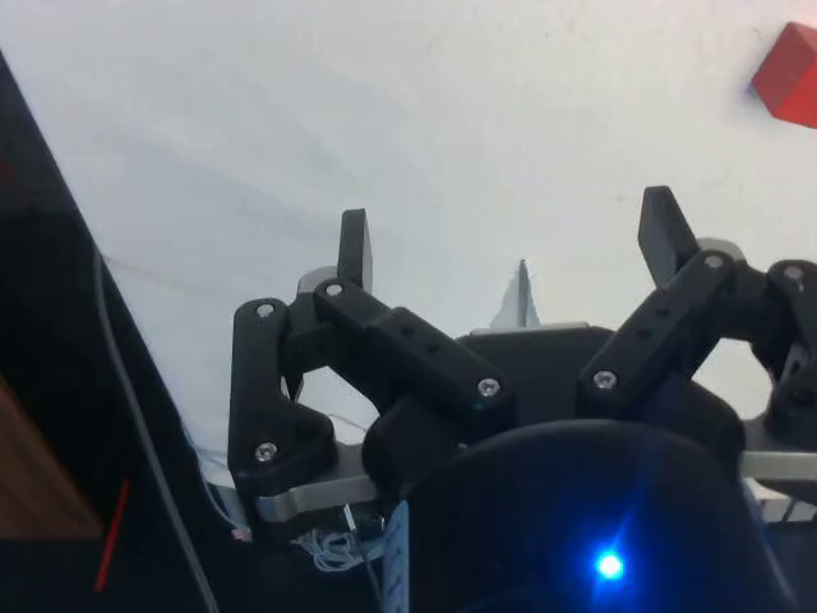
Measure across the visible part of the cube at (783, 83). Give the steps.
Physical size: about 6.7 cm
Opposite edges: (783, 27), (783, 120)
Apparent size = 120 - 27 = 93 px
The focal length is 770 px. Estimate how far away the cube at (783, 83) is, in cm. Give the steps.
Distance from the camera = focal length * physical size / apparent size = 770 * 6.7 / 93 = 55.5 cm
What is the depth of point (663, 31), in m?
0.55
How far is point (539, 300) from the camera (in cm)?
74.4
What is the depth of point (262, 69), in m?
0.57
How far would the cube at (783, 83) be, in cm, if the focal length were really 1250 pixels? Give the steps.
Distance from the camera = focal length * physical size / apparent size = 1250 * 6.7 / 93 = 90.1 cm
